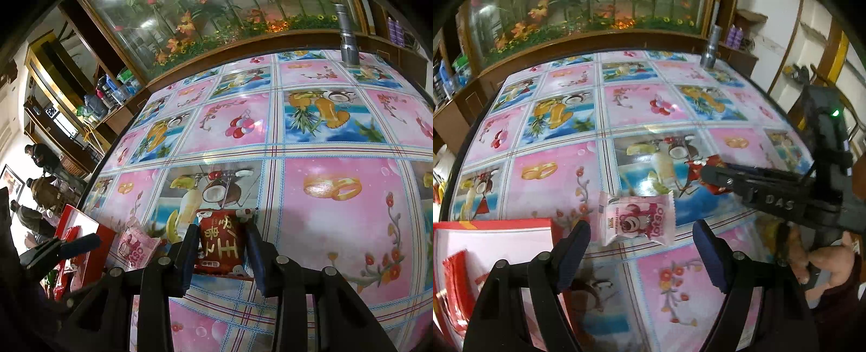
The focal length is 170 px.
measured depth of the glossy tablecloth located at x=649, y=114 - 247 mm
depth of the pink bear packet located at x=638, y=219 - 144 mm
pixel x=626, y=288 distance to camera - 125 mm
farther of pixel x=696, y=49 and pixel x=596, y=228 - pixel x=696, y=49
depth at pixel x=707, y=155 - 211 mm
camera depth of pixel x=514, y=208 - 153 mm
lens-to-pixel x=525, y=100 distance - 269 mm
